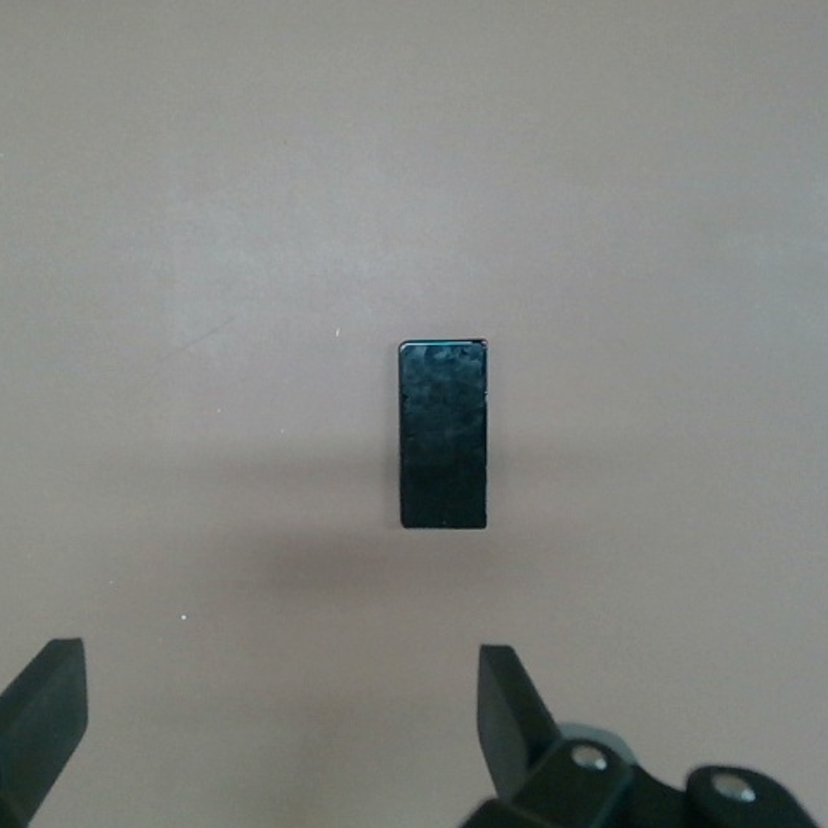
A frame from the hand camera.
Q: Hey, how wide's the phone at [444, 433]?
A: 7.2 centimeters.
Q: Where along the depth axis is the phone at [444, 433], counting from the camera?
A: 54.9 centimeters.
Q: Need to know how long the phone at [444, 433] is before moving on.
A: 15.6 centimeters.
